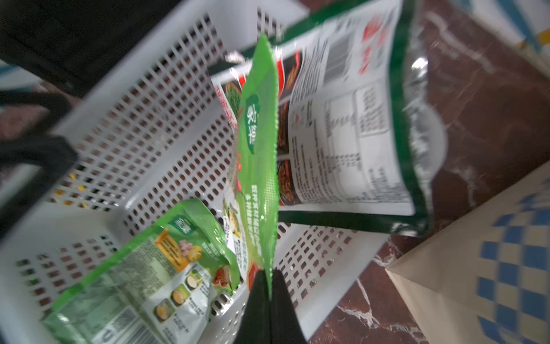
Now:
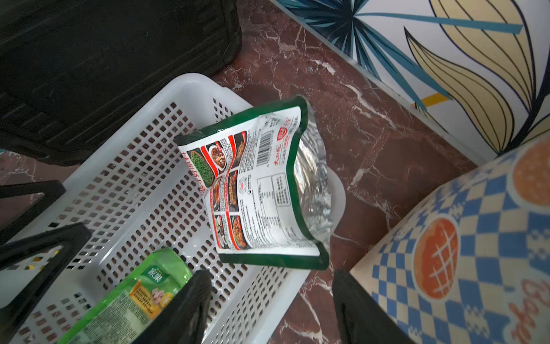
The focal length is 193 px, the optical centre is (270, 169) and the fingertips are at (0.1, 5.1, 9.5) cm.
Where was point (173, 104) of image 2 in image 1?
[207, 18]
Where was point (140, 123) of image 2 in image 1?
[166, 35]
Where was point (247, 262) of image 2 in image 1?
[292, 220]
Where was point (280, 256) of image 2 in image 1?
[342, 215]
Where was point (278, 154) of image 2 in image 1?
[367, 57]
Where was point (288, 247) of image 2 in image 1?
[360, 202]
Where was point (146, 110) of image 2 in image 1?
[174, 18]
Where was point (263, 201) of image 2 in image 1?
[332, 133]
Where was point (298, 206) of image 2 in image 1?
[405, 129]
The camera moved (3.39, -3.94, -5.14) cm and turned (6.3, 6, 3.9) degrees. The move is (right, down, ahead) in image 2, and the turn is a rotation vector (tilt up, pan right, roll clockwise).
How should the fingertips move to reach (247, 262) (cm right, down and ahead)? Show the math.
Same point in image 1: (292, 220)
Lens distortion: small
Corrected for the turn = (292, 220) rotated by (-6.3, -6, -3.9) degrees = (276, 242)
Parallax in x = 276 - 247 = 29 px
Pixels from centre = 276 - 270 = 6 px
Depth = (focal length · move right - pixels from centre · move ahead) / parallax = (193 · 3.39 - 6 · (-5.14)) / 29 = (654.27 - (-30.84)) / 29 = 685.11 / 29 = 23.6 cm
Right of the camera ≈ -2.8 cm
Down from the camera ≈ 10.6 cm
Offset = (right, down, depth) - fingertips = (-2.8, 10.6, 23.6) - (0.1, 5.1, 9.5) = (-2.9, 5.5, 14.1) cm
Between the fingers? no
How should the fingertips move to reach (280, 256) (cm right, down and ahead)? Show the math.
Same point in image 1: (342, 215)
Lens distortion: small
Corrected for the turn = (342, 215) rotated by (-6.3, -6, -3.9) degrees = (325, 232)
Parallax in x = 325 - 280 = 45 px
Pixels from centre = 325 - 270 = 55 px
Depth = (focal length · move right - pixels from centre · move ahead) / parallax = (193 · 3.39 - 55 · (-5.14)) / 45 = (654.27 - (-282.7)) / 45 = 936.97 / 45 = 20.8 cm
Right of the camera ≈ 1.1 cm
Down from the camera ≈ 8.8 cm
Offset = (right, down, depth) - fingertips = (1.1, 8.8, 20.8) - (0.1, 5.1, 9.5) = (1.0, 3.7, 11.3) cm
Between the fingers? no
